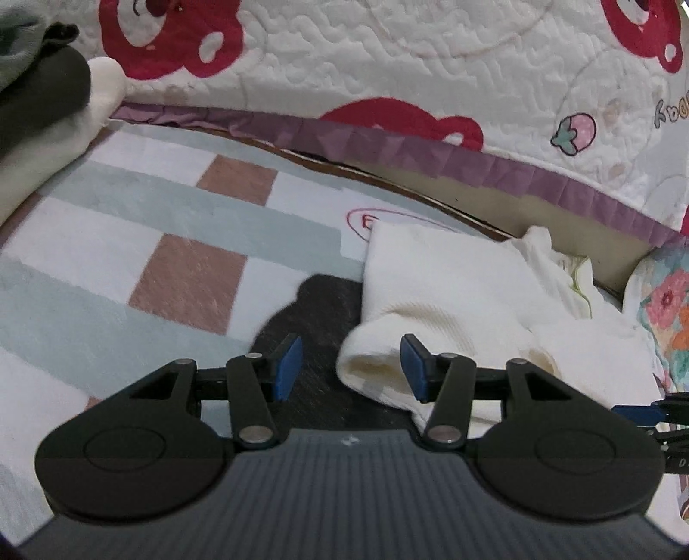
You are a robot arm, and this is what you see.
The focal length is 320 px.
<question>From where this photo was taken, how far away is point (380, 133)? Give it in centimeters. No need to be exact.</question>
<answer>35 centimeters.</answer>
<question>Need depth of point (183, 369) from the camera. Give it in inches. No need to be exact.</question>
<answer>3 inches.</answer>
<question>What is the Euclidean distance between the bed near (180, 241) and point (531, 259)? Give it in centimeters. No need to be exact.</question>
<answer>41 centimeters.</answer>
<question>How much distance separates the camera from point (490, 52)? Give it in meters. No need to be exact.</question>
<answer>0.27 meters.</answer>
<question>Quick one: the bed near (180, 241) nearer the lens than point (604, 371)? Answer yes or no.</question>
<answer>Yes.</answer>
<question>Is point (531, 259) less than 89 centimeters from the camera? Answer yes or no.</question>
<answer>Yes.</answer>
